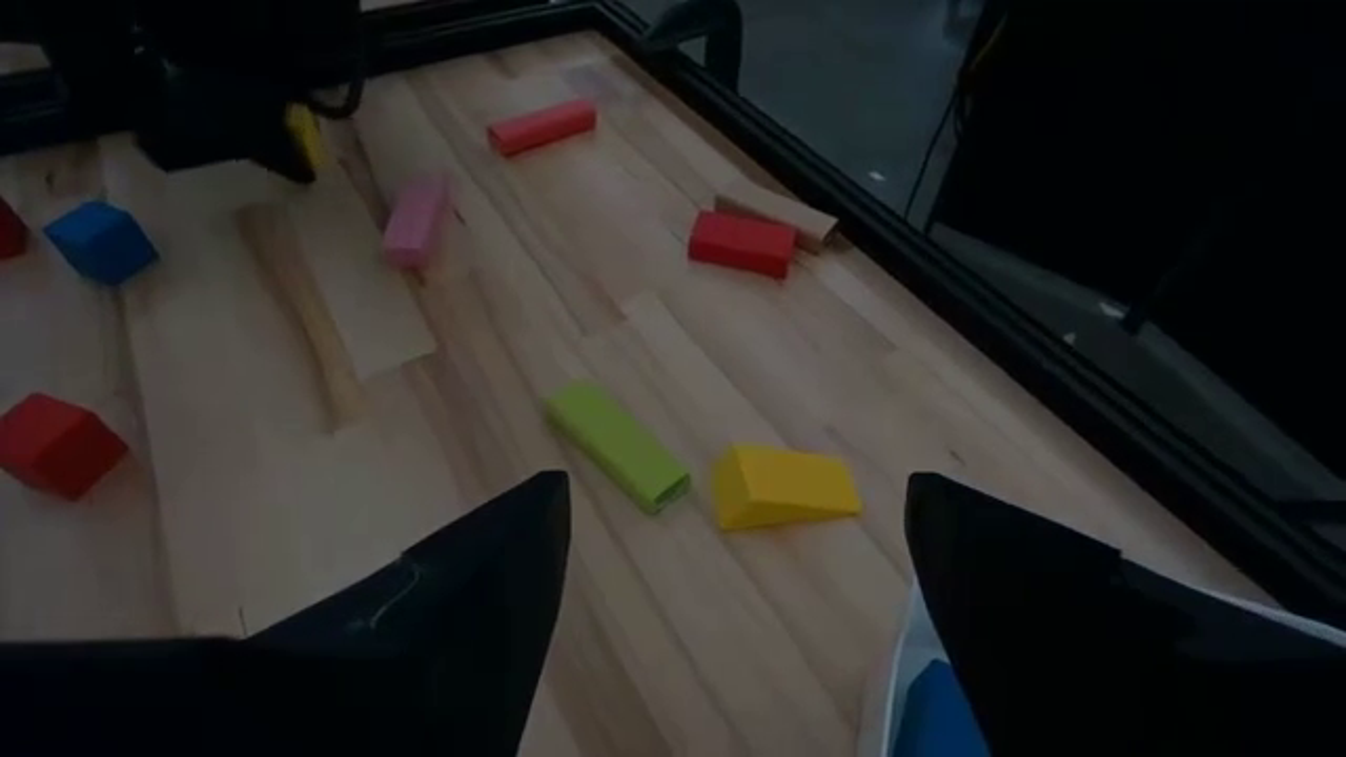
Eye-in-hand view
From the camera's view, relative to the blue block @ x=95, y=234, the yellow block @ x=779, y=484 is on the right.
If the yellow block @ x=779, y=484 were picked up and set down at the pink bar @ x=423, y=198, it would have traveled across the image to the left.
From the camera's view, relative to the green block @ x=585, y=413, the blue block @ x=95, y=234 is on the left.
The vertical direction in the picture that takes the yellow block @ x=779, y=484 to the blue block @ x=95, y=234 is up.
